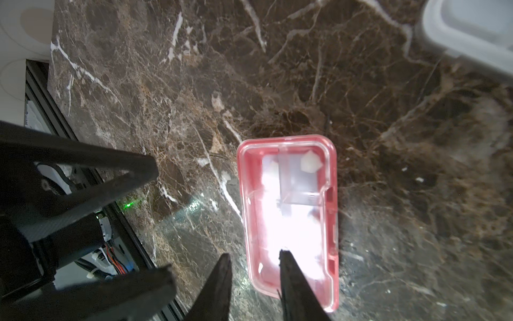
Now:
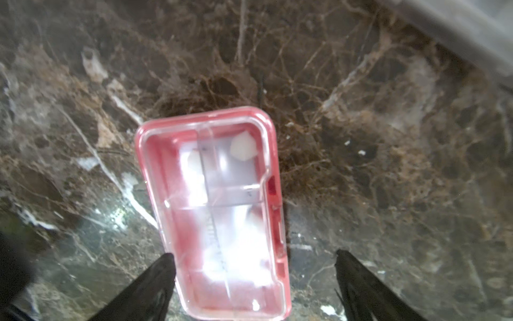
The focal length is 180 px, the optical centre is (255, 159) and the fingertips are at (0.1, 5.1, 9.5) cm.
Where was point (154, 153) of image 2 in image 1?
[247, 160]
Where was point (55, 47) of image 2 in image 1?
[198, 91]
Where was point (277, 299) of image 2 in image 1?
[326, 291]
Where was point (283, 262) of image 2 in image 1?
[334, 260]
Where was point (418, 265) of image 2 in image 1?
[491, 309]
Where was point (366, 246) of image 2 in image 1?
[423, 272]
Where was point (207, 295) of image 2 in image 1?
[269, 272]
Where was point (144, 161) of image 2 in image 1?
[241, 165]
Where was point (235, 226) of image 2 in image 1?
[297, 221]
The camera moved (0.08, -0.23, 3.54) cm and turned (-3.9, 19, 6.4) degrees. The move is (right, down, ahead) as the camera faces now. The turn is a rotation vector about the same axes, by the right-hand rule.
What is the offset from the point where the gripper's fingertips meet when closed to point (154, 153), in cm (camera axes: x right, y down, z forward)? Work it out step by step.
Same point in image 1: (247, 160)
Lens distortion: small
Without the rotation = (247, 160) rotated by (3.9, -19, -6.4) degrees = (183, 152)
Parallax in x = 183 - 154 = 29 px
Pixels from centre = 183 - 255 = -72 px
Depth = (focal length * move right - pixels from centre * move ahead) / parallax = (180 * 0.08 - (-72) * 3.54) / 29 = (14.4 - (-254.88)) / 29 = 269.28 / 29 = 9.3 cm
Right of the camera = (x - centre x) * depth / focal length = (154 - 255) * 9.3 / 180 = -5.2 cm
Down from the camera = (y - centre y) * depth / focal length = (153 - 159) * 9.3 / 180 = -0.3 cm
Offset = (right, down, depth) - fingertips = (-5.2, -0.3, 9.3) - (0.1, 5.1, 9.5) = (-5.3, -5.4, -0.2) cm
If I closed now, would that point be between the fingertips? no
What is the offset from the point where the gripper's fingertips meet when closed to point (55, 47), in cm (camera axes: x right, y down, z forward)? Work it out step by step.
Same point in image 1: (198, 91)
Lens distortion: small
Without the rotation = (198, 91) rotated by (3.9, -19, -6.4) degrees = (108, 73)
Parallax in x = 108 - 55 = 53 px
Pixels from centre = 108 - 255 = -147 px
Depth = (focal length * move right - pixels from centre * move ahead) / parallax = (180 * 0.08 - (-147) * 3.54) / 53 = (14.4 - (-520.38)) / 53 = 534.78 / 53 = 10.1 cm
Right of the camera ~ -11.3 cm
Down from the camera ~ -5.9 cm
Offset = (right, down, depth) - fingertips = (-11.3, -5.9, 10.1) - (0.1, 5.1, 9.5) = (-11.4, -11.0, 0.6) cm
If I closed now, would that point be between the fingertips? no
